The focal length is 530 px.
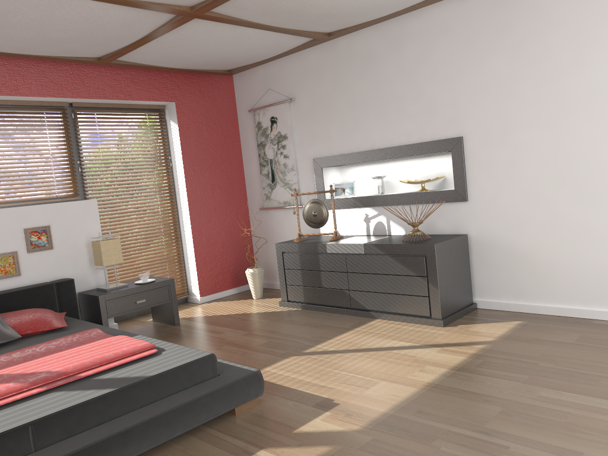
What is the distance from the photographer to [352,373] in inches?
123

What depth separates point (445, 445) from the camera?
2196 mm

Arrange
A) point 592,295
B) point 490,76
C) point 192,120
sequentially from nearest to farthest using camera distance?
1. point 592,295
2. point 490,76
3. point 192,120

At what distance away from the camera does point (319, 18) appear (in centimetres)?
388

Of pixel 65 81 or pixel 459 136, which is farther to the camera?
pixel 65 81

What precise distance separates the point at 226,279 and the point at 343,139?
2049mm

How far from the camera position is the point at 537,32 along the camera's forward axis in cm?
363

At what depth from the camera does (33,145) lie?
15.0 feet

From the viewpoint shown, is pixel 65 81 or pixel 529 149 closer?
pixel 529 149

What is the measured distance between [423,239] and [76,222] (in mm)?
2927

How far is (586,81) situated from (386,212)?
1.87 m

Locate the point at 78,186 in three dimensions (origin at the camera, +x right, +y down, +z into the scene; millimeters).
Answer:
(-2088, -387, 4866)

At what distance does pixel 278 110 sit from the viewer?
546 centimetres

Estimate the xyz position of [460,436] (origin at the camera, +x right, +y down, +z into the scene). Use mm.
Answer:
(670, 891, 2255)

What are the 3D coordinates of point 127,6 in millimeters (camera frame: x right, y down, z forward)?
(-1104, -1390, 3301)

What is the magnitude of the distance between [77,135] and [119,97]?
52 cm

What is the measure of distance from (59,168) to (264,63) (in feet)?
7.13

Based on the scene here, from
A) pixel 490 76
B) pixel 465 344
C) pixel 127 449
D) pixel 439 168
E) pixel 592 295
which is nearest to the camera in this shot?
pixel 127 449

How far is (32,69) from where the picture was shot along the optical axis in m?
4.41

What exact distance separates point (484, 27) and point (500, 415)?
280 cm

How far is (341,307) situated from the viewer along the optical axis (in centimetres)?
452

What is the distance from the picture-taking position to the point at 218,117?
5.77 m

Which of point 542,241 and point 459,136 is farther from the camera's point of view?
point 459,136
